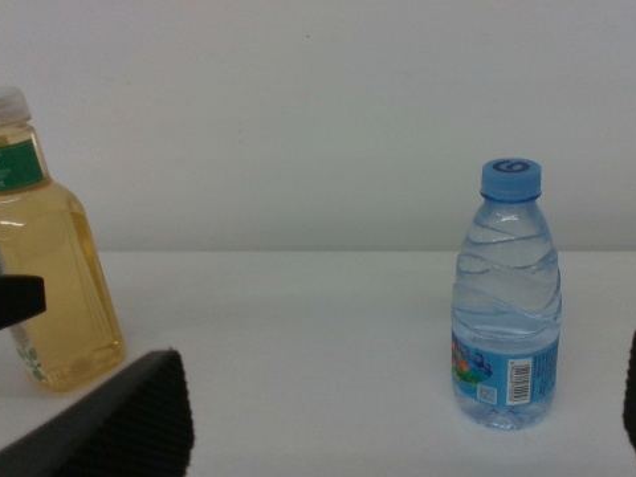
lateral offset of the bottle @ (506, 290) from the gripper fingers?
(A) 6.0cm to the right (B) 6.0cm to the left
A
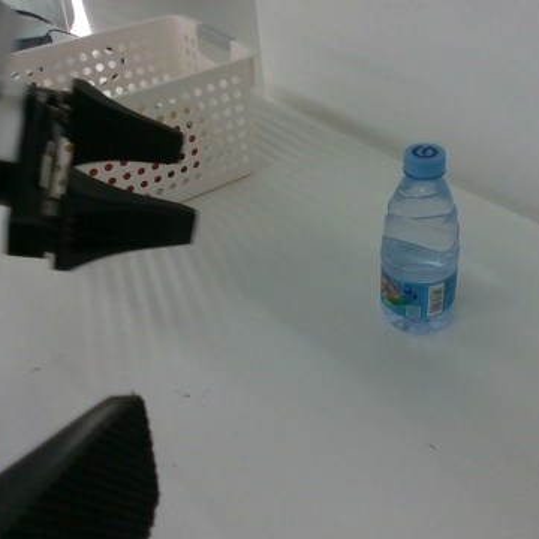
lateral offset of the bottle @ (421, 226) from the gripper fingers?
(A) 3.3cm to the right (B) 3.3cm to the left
A
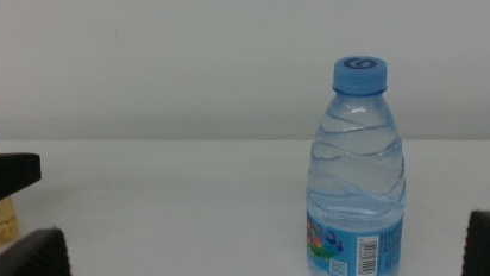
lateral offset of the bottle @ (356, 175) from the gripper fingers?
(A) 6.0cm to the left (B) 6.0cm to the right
B
